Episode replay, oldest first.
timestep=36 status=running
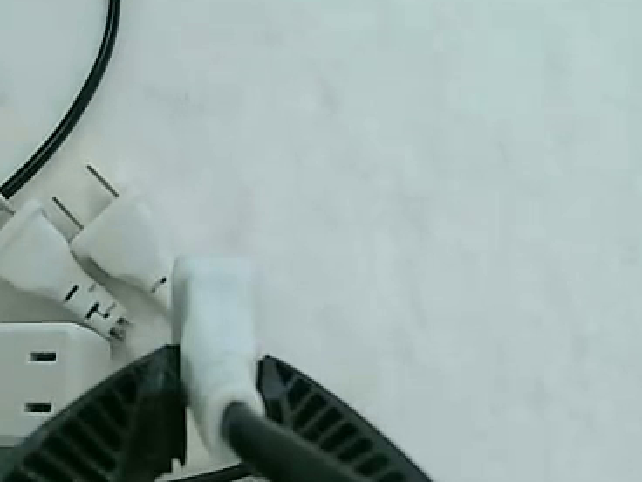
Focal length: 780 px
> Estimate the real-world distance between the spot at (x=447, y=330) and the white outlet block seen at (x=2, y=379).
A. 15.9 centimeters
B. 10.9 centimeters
B. 10.9 centimeters
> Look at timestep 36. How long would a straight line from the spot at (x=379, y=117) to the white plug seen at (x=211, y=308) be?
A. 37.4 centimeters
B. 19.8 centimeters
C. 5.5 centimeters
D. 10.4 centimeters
D. 10.4 centimeters
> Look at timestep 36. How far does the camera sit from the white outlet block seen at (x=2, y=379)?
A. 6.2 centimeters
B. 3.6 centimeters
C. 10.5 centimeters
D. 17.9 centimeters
D. 17.9 centimeters
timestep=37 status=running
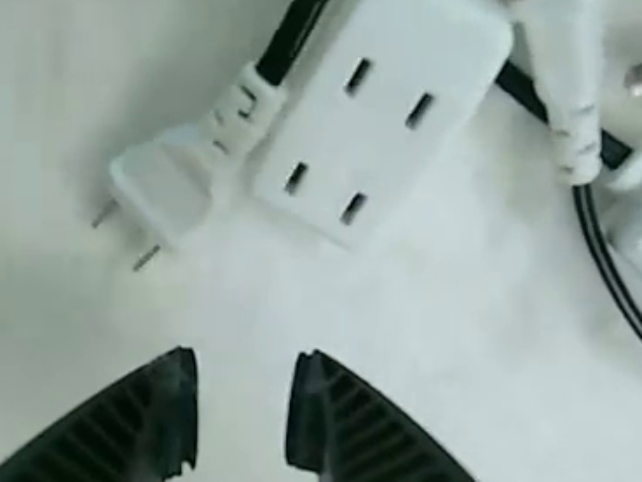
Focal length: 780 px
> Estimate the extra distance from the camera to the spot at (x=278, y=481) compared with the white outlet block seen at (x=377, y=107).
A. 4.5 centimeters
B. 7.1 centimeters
A. 4.5 centimeters
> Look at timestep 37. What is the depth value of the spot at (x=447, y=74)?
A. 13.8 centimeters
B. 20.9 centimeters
A. 13.8 centimeters
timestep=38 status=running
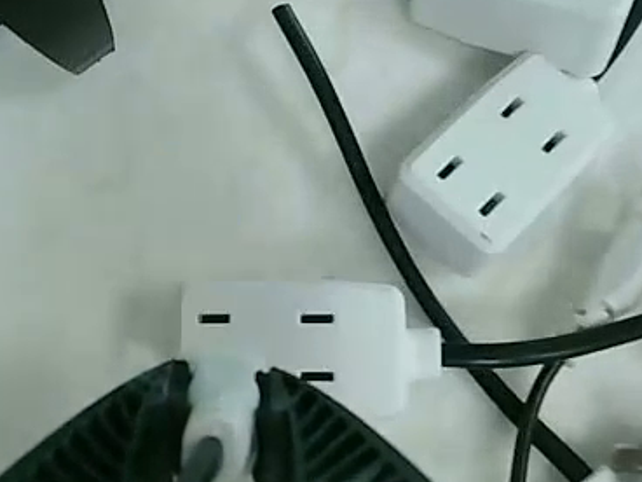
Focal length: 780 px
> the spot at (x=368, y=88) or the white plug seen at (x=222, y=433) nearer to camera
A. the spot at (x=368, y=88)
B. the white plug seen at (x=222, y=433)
B. the white plug seen at (x=222, y=433)
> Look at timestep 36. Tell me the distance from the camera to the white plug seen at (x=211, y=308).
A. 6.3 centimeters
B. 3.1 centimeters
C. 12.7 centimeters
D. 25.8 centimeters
C. 12.7 centimeters
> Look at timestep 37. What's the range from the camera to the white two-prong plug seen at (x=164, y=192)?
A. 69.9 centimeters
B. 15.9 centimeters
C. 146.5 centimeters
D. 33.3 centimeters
B. 15.9 centimeters
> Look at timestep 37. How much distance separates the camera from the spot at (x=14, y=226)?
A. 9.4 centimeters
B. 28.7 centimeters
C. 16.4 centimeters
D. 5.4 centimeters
C. 16.4 centimeters
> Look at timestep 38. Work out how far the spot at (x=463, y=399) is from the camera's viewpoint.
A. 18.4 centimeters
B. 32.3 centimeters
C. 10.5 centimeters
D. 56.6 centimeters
A. 18.4 centimeters
